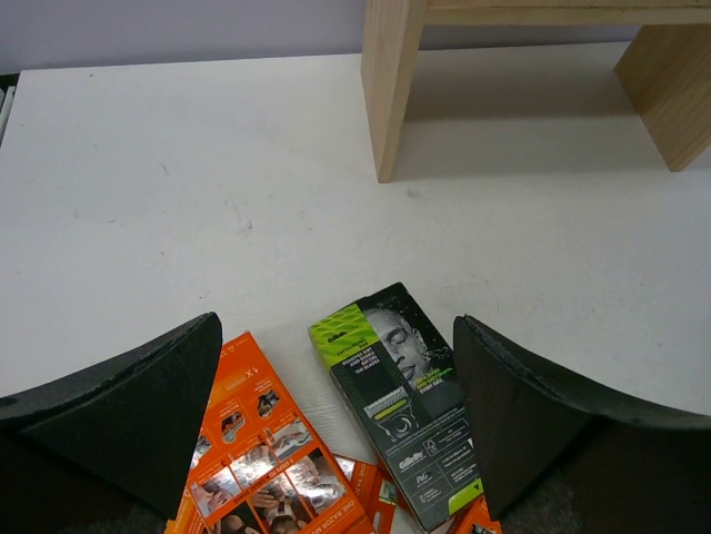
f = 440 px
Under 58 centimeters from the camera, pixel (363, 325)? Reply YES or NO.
YES
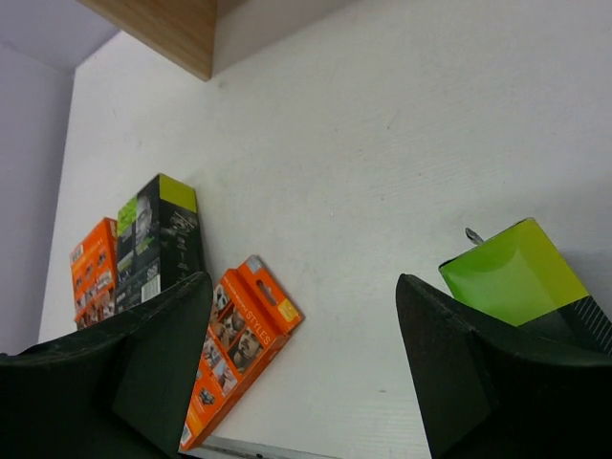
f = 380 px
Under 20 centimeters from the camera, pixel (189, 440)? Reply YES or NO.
NO
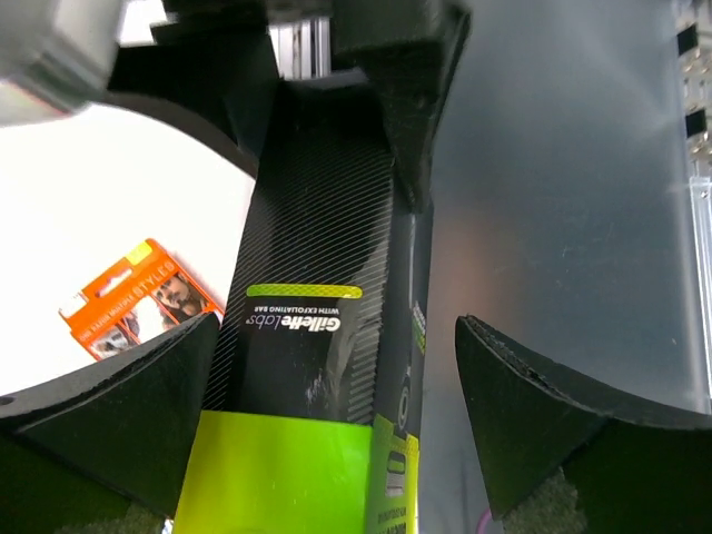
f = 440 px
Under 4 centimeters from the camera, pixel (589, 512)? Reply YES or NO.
NO
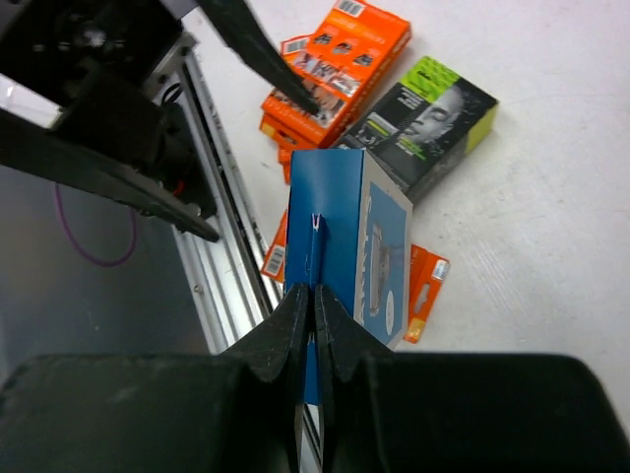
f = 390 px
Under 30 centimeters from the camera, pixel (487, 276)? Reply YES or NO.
NO
